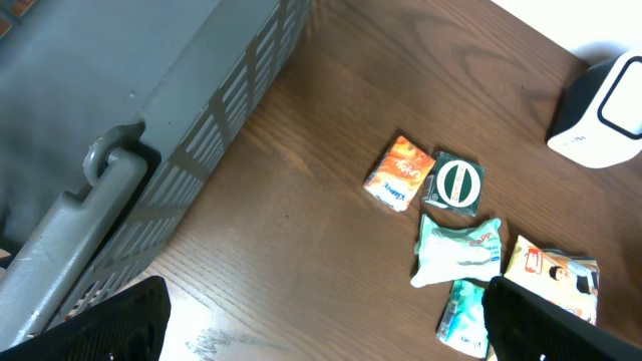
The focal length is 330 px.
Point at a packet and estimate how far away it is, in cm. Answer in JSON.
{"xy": [459, 252], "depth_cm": 36.6}
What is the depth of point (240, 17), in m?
0.11
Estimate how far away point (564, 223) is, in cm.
43.3
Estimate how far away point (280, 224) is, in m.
0.37
